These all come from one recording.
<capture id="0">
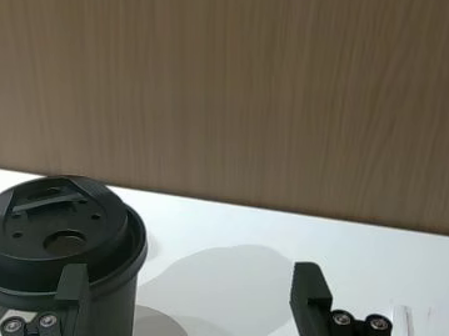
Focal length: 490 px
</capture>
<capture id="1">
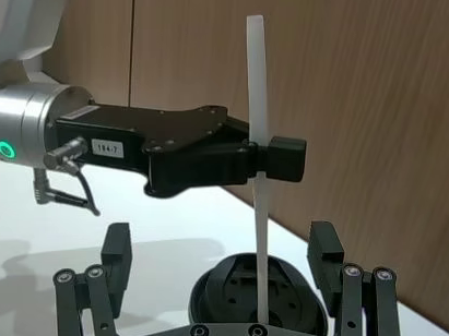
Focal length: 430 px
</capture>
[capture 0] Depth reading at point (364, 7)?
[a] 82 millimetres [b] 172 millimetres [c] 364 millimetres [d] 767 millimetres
[c] 364 millimetres
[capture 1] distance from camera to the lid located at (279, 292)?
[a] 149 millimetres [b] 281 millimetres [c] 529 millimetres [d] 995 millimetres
[b] 281 millimetres
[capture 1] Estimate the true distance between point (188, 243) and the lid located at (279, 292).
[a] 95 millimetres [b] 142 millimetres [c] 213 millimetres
[c] 213 millimetres
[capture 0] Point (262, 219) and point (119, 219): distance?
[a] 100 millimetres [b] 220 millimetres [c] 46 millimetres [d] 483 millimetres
[b] 220 millimetres
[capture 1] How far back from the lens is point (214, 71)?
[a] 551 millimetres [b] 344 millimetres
[a] 551 millimetres
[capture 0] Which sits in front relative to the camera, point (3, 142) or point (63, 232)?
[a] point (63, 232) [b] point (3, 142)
[a] point (63, 232)
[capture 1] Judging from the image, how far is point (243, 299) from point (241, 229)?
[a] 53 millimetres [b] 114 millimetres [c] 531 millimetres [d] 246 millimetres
[d] 246 millimetres
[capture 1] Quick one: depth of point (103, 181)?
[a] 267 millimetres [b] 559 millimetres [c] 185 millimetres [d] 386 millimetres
[b] 559 millimetres
